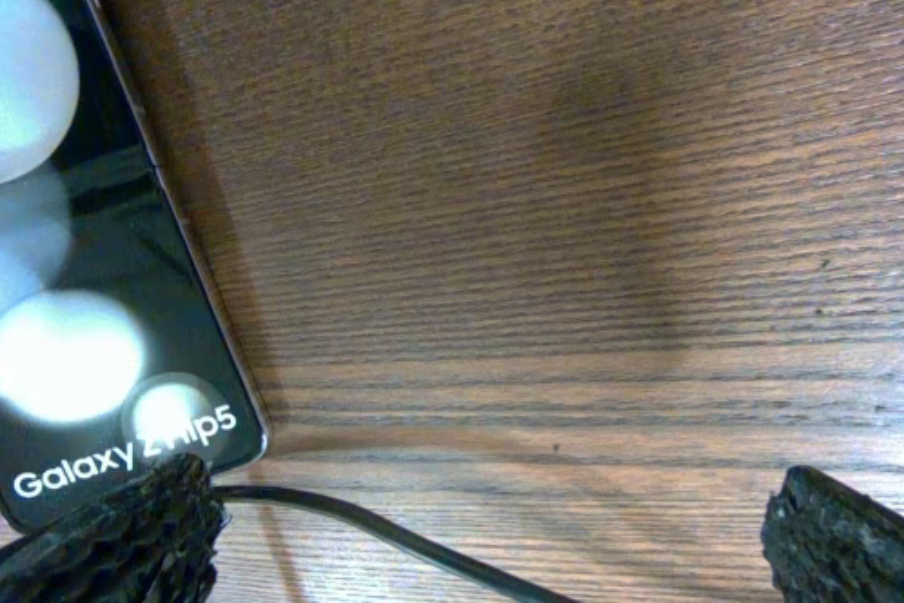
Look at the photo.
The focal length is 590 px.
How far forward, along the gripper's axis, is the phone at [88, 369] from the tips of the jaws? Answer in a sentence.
The forward distance from the fingertips along the approach axis to the phone at [88, 369] is 5.5cm.

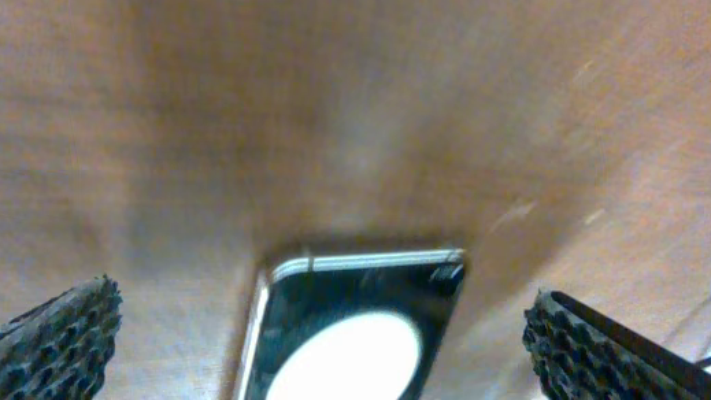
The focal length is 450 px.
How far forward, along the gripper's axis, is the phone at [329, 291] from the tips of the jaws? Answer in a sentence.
The forward distance from the fingertips along the approach axis to the phone at [329, 291] is 2.3cm.

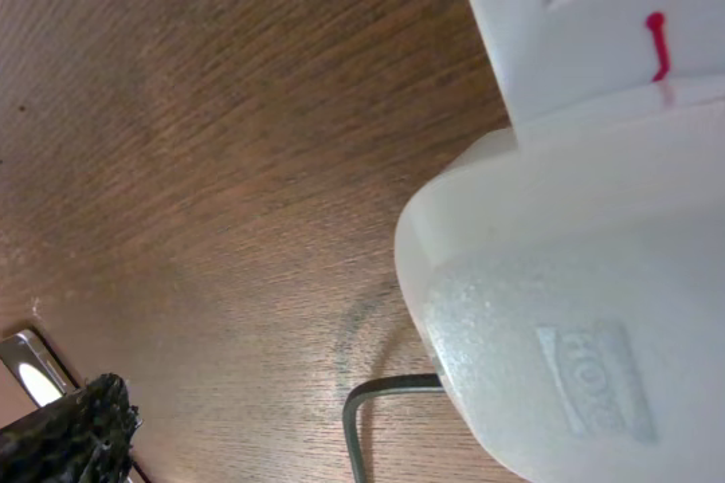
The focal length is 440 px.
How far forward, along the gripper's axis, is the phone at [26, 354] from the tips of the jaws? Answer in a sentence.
The forward distance from the fingertips along the approach axis to the phone at [26, 354] is 15.3cm.

